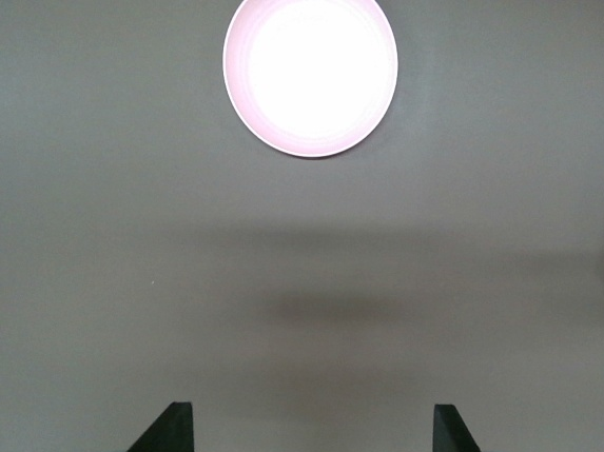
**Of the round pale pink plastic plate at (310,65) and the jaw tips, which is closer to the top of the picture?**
the round pale pink plastic plate at (310,65)

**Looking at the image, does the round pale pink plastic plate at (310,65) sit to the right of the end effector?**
no

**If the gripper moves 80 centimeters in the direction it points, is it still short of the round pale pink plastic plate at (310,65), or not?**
no

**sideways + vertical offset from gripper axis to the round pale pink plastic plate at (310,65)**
left 2.6 centimeters / up 25.8 centimeters

